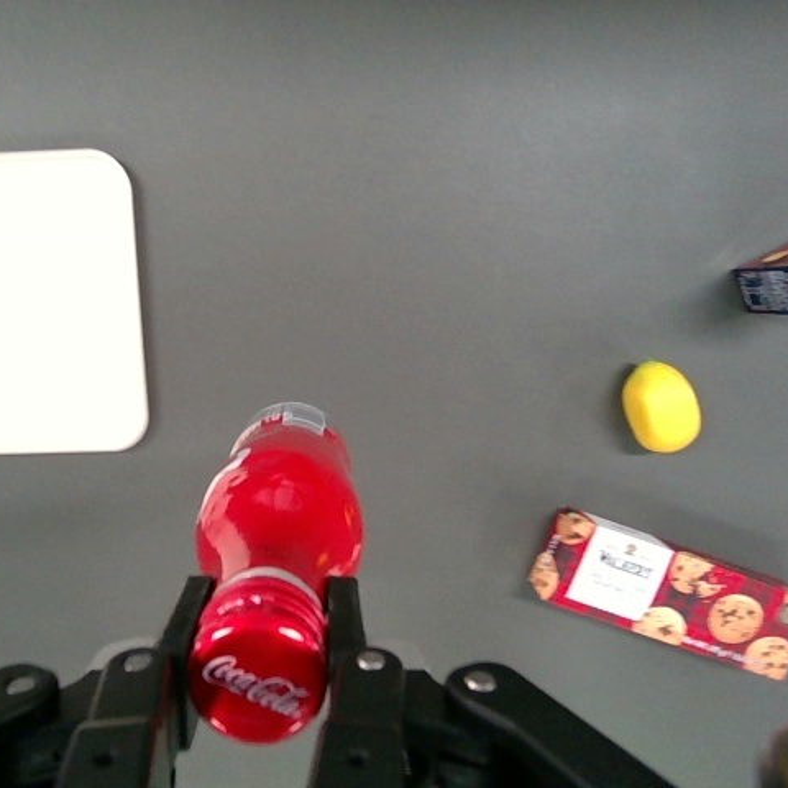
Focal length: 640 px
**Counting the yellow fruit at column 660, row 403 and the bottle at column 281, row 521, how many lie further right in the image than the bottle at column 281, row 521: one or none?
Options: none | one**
one

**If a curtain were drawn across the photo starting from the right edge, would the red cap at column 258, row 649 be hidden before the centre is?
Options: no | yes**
no

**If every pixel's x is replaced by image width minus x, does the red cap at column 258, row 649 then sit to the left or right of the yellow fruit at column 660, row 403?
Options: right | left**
right

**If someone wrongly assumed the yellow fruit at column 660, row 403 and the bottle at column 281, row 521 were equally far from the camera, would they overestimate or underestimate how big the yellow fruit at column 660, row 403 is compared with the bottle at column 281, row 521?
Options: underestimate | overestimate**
underestimate

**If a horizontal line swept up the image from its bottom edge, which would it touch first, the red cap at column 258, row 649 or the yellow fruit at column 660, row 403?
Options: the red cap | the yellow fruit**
the red cap

